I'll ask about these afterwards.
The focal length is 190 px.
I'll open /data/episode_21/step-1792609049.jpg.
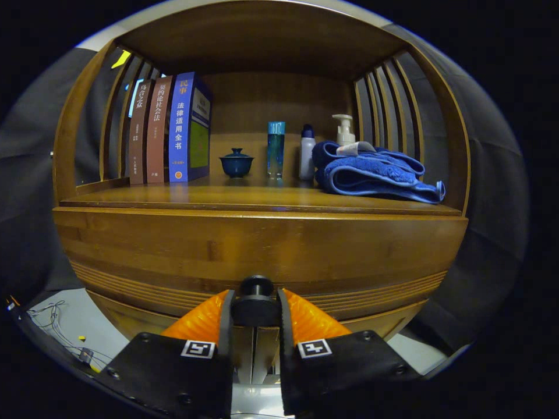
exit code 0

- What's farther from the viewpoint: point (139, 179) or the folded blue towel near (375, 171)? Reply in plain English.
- Point (139, 179), it's more distant.
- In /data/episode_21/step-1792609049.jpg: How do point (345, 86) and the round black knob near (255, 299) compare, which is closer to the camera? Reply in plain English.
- It's the round black knob near (255, 299).
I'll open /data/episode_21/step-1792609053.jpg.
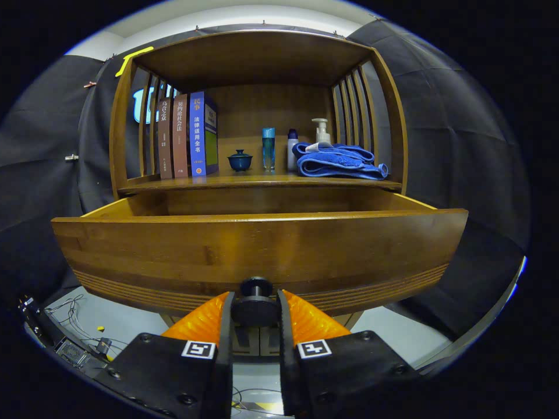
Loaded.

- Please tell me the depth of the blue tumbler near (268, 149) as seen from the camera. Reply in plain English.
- Depth: 51.3 centimeters.
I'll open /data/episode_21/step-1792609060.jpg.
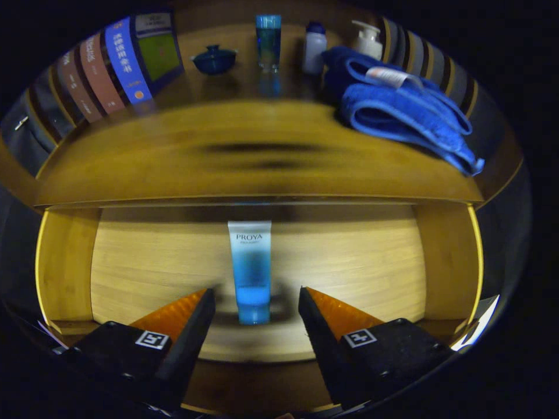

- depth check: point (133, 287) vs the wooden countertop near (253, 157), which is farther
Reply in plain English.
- Point (133, 287), I'd say.
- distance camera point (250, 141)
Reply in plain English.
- Point (250, 141) sits about 11.2 centimeters away.
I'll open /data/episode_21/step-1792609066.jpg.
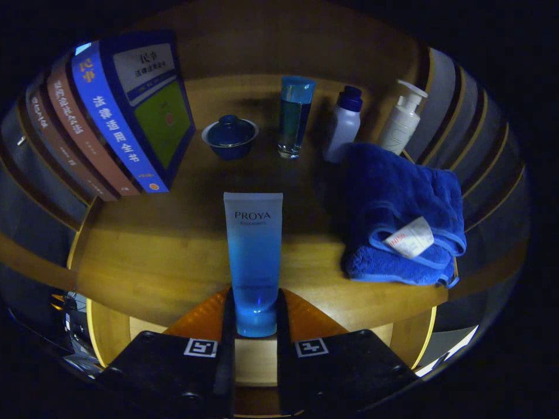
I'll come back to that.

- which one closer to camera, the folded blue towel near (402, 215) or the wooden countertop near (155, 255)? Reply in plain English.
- The folded blue towel, by the look of it.
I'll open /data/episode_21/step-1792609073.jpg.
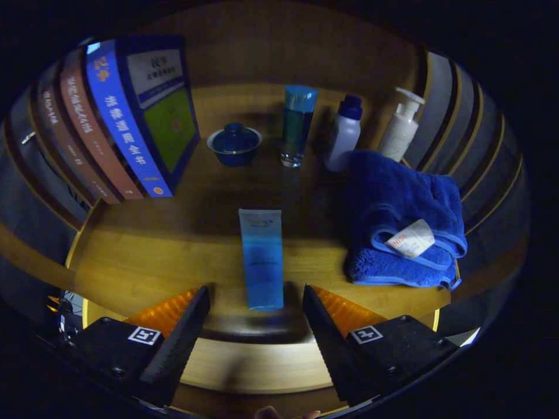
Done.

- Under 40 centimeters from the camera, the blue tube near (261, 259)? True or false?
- True.
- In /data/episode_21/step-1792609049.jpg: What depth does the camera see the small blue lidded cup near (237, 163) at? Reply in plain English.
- I'd say 36.3 centimeters.
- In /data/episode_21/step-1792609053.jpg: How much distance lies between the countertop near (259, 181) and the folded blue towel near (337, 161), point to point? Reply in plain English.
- roughly 15.9 centimeters
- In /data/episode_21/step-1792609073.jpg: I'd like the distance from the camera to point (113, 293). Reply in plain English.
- 13.3 centimeters.
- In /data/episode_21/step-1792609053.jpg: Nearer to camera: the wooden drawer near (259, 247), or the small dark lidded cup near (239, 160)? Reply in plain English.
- Going with the wooden drawer.
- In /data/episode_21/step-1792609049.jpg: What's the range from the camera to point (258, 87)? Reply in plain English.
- I'd estimate 41.9 centimeters.
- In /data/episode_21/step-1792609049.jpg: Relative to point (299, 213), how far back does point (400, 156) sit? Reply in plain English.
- Looks like 8.1 centimeters.
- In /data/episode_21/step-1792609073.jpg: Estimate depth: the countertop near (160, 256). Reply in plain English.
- 17.6 centimeters from the camera.
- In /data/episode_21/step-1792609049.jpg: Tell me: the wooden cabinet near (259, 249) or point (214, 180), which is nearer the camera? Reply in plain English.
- The wooden cabinet near (259, 249).
